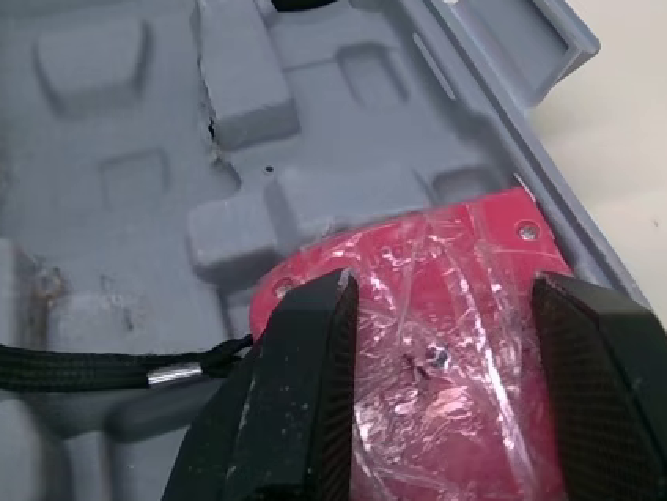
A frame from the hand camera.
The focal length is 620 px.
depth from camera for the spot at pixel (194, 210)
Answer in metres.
I'd say 0.126 metres.
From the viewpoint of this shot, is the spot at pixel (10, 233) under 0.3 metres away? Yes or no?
yes
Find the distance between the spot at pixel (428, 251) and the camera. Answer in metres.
The depth is 0.109 metres.
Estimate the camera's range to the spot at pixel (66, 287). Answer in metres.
Maybe 0.121 metres.
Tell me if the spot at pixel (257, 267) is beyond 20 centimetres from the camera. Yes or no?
no
